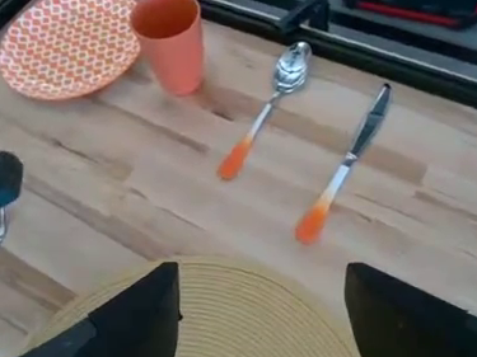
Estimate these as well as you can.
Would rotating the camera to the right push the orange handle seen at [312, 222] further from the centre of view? no
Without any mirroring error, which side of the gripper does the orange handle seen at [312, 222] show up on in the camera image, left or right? right
